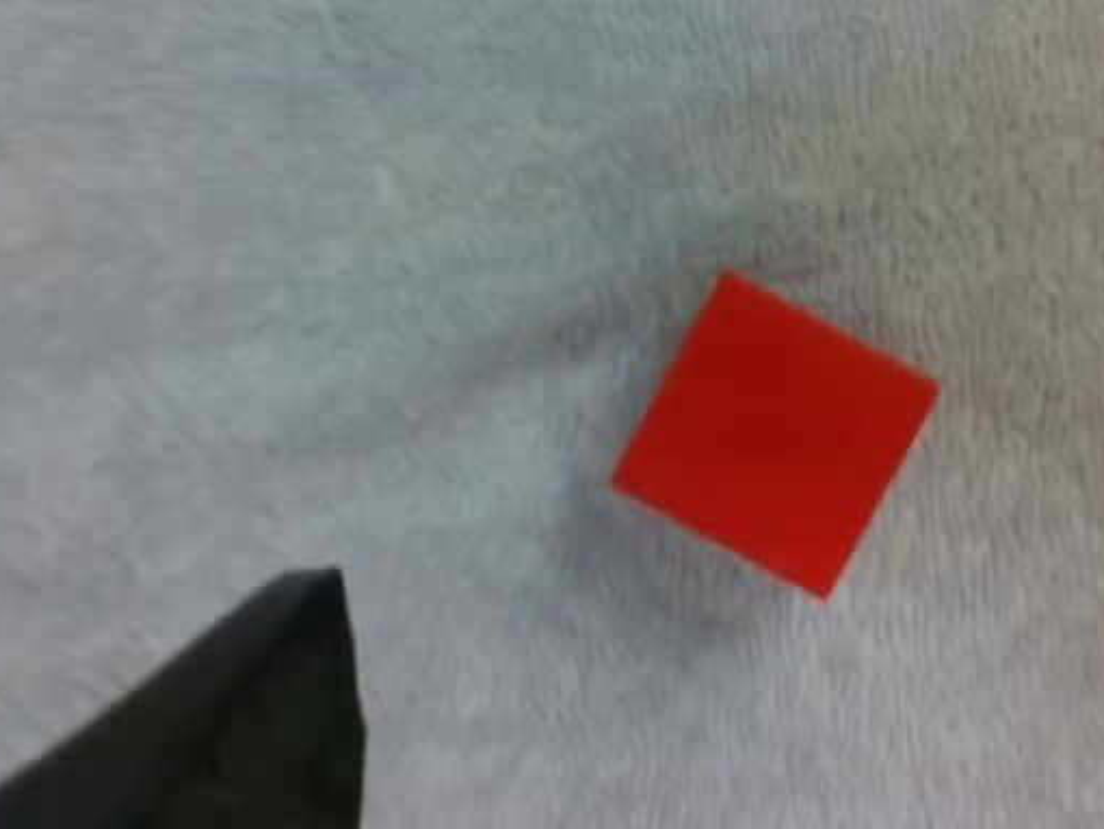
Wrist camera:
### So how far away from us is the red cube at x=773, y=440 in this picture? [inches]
approx. 8.0 in

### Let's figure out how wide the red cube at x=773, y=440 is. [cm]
approx. 3.7 cm

